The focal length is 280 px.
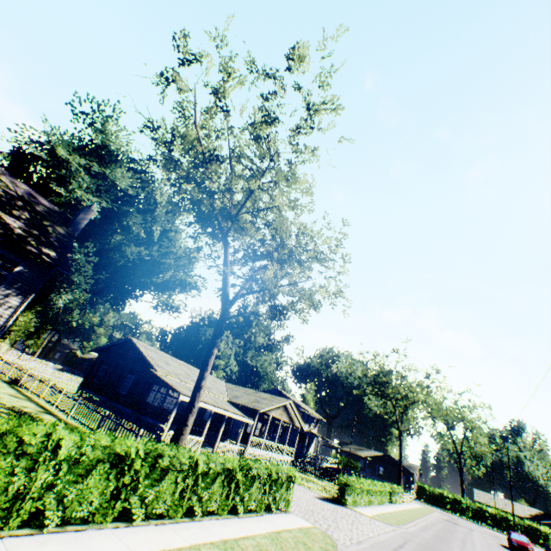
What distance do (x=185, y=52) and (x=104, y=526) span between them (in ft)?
64.9

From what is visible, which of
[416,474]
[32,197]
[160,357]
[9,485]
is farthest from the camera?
[416,474]

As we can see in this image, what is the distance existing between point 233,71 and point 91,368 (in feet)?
99.1

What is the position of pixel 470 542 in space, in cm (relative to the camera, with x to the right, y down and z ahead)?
(1735, 2379, 2452)

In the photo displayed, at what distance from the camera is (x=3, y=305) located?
1259 cm

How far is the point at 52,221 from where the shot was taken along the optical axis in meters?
16.8

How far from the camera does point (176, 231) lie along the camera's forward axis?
50125mm

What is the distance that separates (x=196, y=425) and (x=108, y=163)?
3766 centimetres

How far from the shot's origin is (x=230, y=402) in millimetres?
30797

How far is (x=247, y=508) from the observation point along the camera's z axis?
11.2m

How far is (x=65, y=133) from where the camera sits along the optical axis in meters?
31.2

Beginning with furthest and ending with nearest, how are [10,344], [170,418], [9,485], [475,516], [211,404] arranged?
[475,516]
[10,344]
[211,404]
[170,418]
[9,485]

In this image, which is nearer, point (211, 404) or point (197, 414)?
point (211, 404)

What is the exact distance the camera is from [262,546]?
8.53m

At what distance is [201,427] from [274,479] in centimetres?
1846

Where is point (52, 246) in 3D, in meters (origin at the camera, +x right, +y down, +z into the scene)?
(-12.07, -1.56, 14.95)

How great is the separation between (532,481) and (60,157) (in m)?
131

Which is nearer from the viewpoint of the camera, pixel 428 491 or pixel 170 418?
pixel 170 418

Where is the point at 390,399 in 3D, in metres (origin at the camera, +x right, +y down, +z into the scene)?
(19.28, 20.73, 46.22)

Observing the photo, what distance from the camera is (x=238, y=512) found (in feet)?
36.7

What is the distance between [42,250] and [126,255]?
3164 centimetres

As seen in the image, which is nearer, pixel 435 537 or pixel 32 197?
pixel 32 197

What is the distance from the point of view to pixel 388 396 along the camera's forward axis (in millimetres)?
49500
